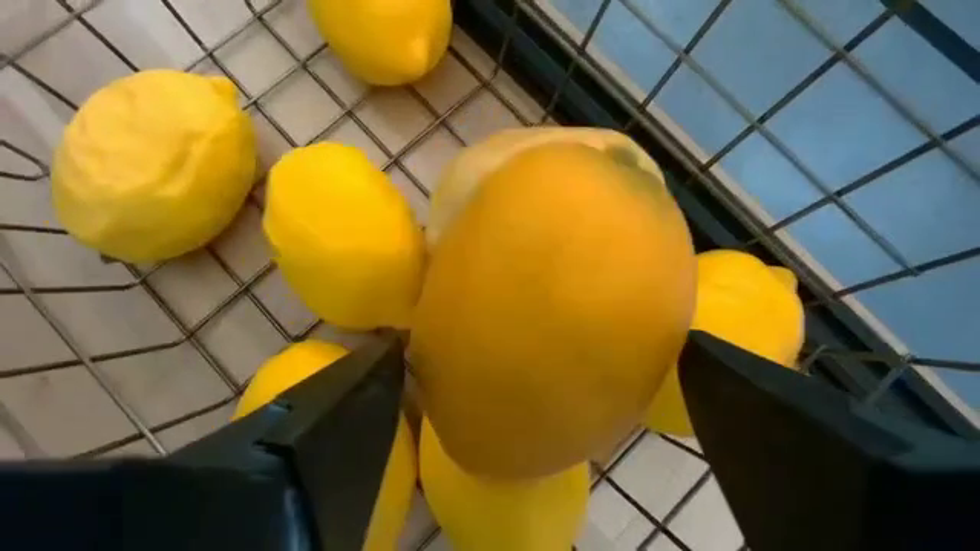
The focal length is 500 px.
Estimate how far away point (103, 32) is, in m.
0.204
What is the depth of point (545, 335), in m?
0.088
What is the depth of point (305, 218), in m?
0.144
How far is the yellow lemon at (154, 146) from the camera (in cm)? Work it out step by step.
True span ≈ 6.2 cm
Endpoints: (154, 71), (154, 260)
Span in the image = 260 − 71 = 189 px
Distance = focal length × true span / span in the image = 500 × 6.2 / 189 = 16.4 cm
